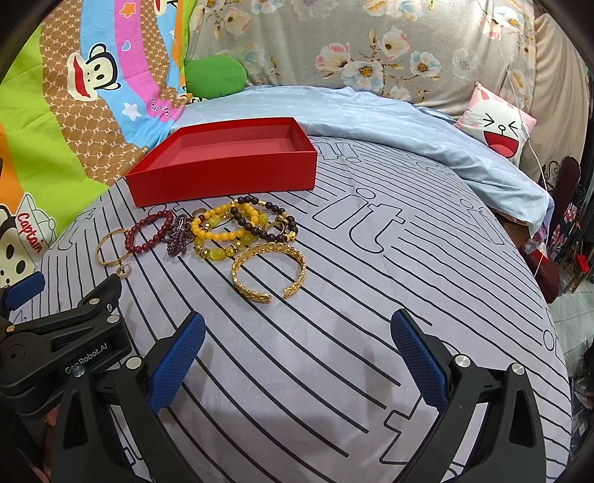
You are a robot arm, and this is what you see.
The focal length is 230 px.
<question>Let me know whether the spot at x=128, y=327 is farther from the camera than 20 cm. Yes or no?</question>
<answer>No.</answer>
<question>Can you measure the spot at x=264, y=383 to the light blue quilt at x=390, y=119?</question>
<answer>The direct distance between the spot at x=264, y=383 and the light blue quilt at x=390, y=119 works out to 73.6 cm.</answer>
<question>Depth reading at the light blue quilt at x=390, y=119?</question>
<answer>From the viewpoint of this photo, the light blue quilt at x=390, y=119 is 58.6 cm away.</answer>
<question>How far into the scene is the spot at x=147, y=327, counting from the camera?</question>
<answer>The spot at x=147, y=327 is at a depth of 13.8 cm.</answer>
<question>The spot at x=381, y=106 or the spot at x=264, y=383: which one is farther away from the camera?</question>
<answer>Of the spot at x=381, y=106 and the spot at x=264, y=383, the one farther from the camera is the spot at x=381, y=106.</answer>
